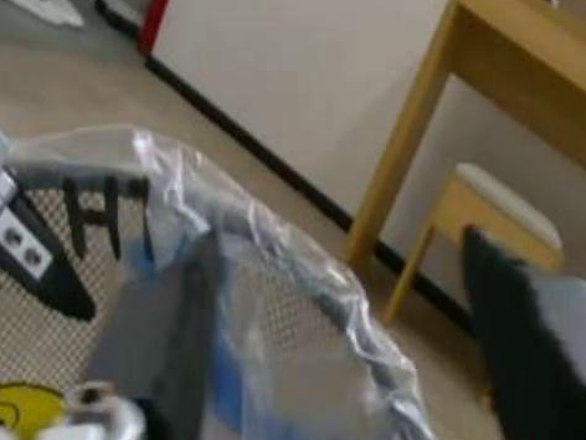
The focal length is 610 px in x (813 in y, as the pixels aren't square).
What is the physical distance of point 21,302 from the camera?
278 mm

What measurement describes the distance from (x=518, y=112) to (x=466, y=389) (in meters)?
0.750

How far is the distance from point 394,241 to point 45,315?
197.6 centimetres

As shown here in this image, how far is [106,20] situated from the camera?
8.849 feet

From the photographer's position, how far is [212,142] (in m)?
2.197

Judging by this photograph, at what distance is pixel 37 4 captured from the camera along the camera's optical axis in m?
2.259

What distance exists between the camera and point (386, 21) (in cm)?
214.1

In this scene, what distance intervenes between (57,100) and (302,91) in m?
0.889

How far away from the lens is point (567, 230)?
1996mm

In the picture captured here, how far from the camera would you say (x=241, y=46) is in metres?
2.338

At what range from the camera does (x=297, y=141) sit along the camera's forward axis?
7.477ft

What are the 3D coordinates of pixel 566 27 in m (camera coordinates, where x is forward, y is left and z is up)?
(1.576, -0.707, 0.369)

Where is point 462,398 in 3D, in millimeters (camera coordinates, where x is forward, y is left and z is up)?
(1614, -462, -364)

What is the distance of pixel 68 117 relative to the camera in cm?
166.3

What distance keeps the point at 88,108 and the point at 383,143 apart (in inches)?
39.08

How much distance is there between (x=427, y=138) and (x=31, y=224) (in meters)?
1.974

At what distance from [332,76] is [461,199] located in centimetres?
73.0

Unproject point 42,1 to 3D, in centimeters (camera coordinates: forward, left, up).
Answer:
(230.6, 93.1, 60.7)
